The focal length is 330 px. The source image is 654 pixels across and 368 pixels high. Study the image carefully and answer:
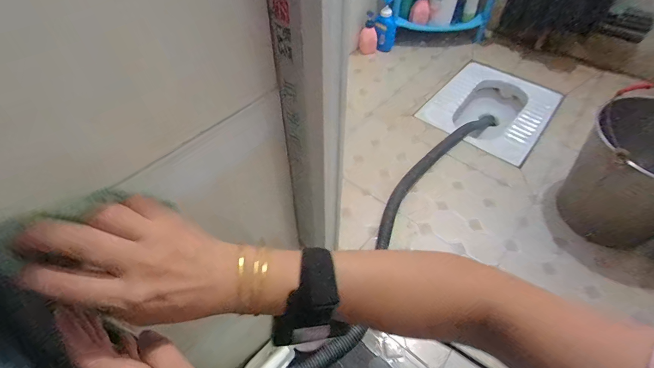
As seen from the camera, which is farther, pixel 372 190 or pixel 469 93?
pixel 469 93

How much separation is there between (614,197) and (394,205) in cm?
54.7

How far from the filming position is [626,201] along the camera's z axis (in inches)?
32.46

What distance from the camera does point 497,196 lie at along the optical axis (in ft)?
3.422

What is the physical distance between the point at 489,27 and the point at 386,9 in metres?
0.552

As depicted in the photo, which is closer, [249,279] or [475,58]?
[249,279]

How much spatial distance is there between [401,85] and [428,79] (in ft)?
0.575

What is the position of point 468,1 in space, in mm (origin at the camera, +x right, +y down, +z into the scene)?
(587, -756, 1387)

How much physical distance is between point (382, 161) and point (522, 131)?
612 mm

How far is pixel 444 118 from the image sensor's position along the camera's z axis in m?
1.351

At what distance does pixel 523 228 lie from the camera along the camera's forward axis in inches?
38.25

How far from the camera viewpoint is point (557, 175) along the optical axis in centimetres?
122.5

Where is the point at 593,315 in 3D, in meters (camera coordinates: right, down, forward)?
(0.175, 0.086, 0.219)

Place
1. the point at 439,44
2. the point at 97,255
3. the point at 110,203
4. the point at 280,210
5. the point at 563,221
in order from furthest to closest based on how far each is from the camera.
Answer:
1. the point at 439,44
2. the point at 563,221
3. the point at 280,210
4. the point at 110,203
5. the point at 97,255

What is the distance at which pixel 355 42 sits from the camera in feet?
4.727

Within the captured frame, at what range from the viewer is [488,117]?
1.615 m

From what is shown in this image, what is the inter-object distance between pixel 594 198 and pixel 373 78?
0.887 metres

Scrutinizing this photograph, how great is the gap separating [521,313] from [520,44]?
1946 mm

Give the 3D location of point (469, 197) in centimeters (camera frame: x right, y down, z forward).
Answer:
(44.5, 4.1, 104.7)

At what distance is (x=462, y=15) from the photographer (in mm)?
1480

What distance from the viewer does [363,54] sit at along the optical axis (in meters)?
1.488

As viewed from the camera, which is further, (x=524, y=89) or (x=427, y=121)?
(x=524, y=89)

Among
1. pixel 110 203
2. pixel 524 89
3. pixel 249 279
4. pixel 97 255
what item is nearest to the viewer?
pixel 97 255
